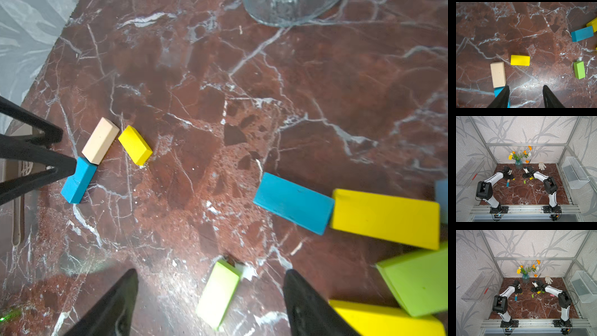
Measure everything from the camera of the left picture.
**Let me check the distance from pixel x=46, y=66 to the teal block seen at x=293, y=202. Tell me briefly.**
The 3D distance between pixel x=46, y=66 and the teal block seen at x=293, y=202 comes to 53.0 cm.

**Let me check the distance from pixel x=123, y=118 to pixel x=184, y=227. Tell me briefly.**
The 3D distance between pixel x=123, y=118 and pixel x=184, y=227 comes to 18.0 cm.

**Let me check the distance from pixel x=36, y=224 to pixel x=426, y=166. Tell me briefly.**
The 3D distance between pixel x=36, y=224 and pixel x=426, y=166 comes to 49.7 cm.

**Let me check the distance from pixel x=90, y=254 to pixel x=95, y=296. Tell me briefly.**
The 3D distance between pixel x=90, y=254 and pixel x=95, y=296 comes to 4.9 cm.

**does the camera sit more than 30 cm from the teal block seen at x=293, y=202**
no

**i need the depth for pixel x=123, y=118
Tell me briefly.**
In this image, the depth of pixel x=123, y=118 is roughly 27.2 cm.

